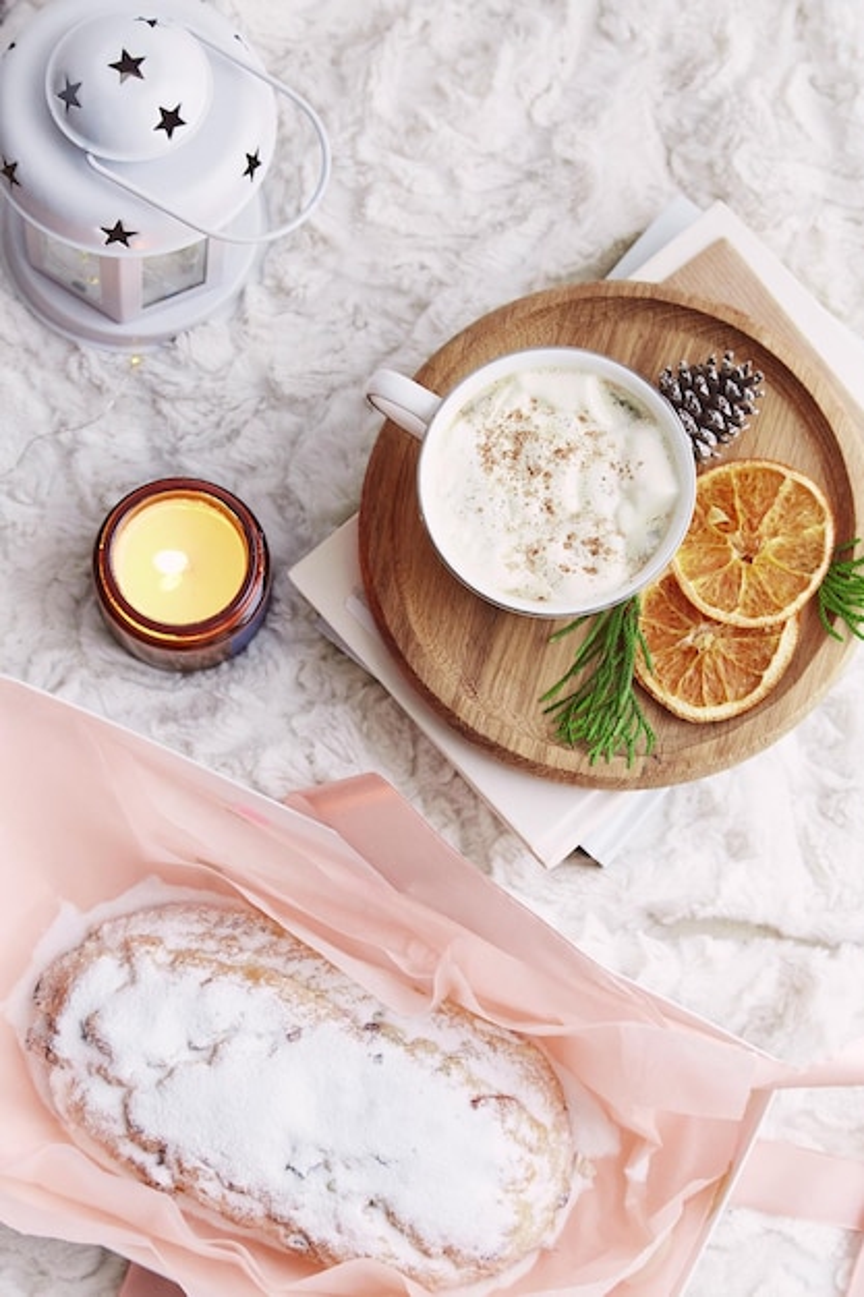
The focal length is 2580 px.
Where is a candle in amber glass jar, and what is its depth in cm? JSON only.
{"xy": [181, 572], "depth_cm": 112.4}
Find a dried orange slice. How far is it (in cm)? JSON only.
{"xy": [755, 543], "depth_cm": 106.4}
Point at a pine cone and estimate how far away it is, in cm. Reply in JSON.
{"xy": [713, 400], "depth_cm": 107.3}
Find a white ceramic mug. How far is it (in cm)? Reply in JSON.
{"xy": [550, 479], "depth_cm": 103.5}
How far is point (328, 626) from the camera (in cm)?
113.6
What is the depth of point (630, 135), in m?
1.180
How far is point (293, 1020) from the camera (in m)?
1.064
